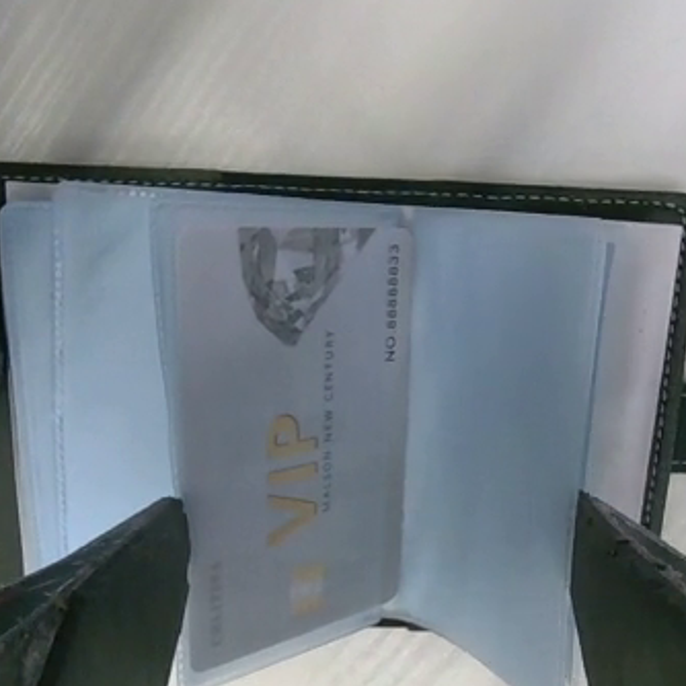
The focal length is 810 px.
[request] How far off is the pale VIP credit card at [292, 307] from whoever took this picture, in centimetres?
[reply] ~14.5 centimetres
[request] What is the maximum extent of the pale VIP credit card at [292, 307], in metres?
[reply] ~0.083 metres
